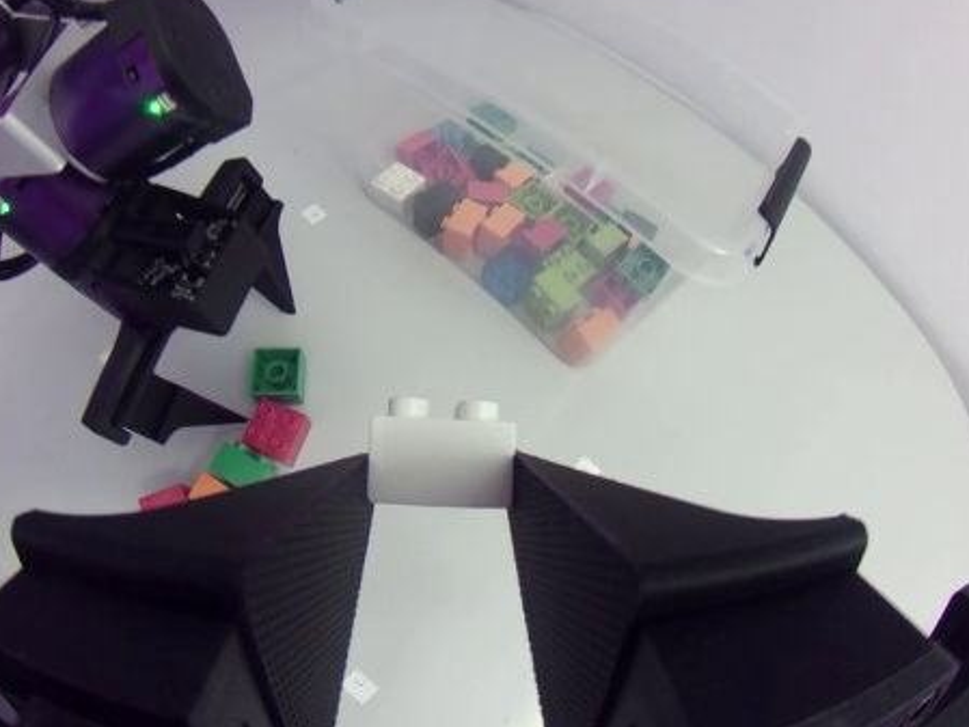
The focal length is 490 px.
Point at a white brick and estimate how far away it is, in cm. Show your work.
Position in the image: (441, 473)
Edge pixels: (370, 450), (514, 456)
Size in pixels = sqrt((514 - 370)^2 + (456 - 450)^2) = 144 px
Physical size ≈ 3.0 cm
Distance = focal length * physical size / size in pixels = 490 * 3.0 / 144 = 10.2 cm
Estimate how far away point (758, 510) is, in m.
0.293
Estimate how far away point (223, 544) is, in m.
0.044
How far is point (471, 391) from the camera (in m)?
0.321
